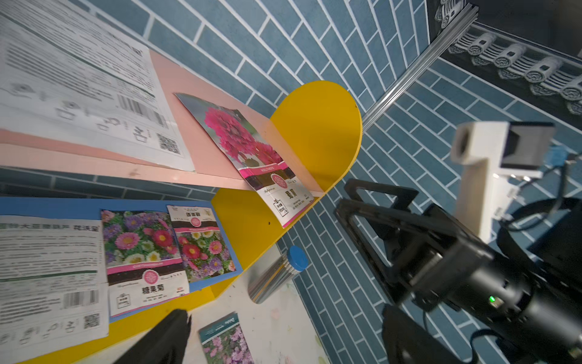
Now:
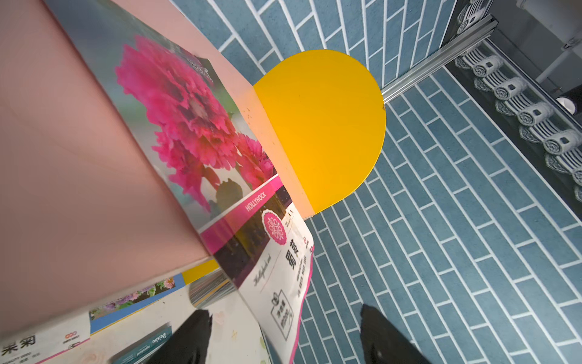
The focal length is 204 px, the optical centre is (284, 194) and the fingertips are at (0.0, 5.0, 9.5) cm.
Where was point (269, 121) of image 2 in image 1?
[283, 137]
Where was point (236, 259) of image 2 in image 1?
[255, 182]
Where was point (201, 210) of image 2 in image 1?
[238, 164]
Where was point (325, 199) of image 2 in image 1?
[330, 180]
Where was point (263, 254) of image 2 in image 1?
[270, 186]
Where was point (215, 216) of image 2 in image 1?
[244, 167]
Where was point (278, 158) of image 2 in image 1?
[286, 154]
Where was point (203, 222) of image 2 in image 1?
[239, 167]
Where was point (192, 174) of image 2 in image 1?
[233, 152]
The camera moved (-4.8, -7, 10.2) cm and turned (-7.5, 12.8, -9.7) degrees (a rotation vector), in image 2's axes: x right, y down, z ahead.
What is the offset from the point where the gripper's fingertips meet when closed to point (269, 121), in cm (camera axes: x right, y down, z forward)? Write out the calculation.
In image 1: (283, 137)
Lens distortion: small
Without the rotation = (283, 137) rotated by (7.5, -12.8, 9.7) degrees = (248, 102)
Shift in x = 248 - 269 = -21 px
Pixels from centre = 248 - 284 = -36 px
Depth = (focal length · move right - pixels from centre · move ahead) / shift = (204 · (-4.8) - (-36) · 10.2) / (-21) = (-979.2 - (-367.2)) / (-21) = -612 / (-21) = 29.1 cm
Right of the camera ≈ -2.1 cm
Down from the camera ≈ -9.8 cm
Offset = (right, down, depth) - fingertips = (-2.1, -9.8, 29.1) - (0.0, 5.0, 9.5) = (-2.1, -14.8, 19.6) cm
Would the fingertips close on that exact spot? no
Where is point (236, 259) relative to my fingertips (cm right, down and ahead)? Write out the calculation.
In image 1: (255, 182)
Lens distortion: small
Without the rotation = (255, 182) rotated by (7.5, -12.8, 9.7) degrees = (210, 144)
Shift in y = 144 - 259 = -115 px
Pixels from centre = 144 - 194 = -50 px
Depth = (focal length · move down - pixels from centre · move ahead) / shift = (204 · (-7) - (-50) · 10.2) / (-115) = (-1428 - (-510)) / (-115) = -918 / (-115) = 8.0 cm
Right of the camera ≈ -1.9 cm
Down from the camera ≈ 2.4 cm
Offset = (right, down, depth) - fingertips = (-1.9, 2.4, 8.0) - (0.0, 5.0, 9.5) = (-1.9, -2.6, -1.5) cm
Would the fingertips close on that exact spot? no
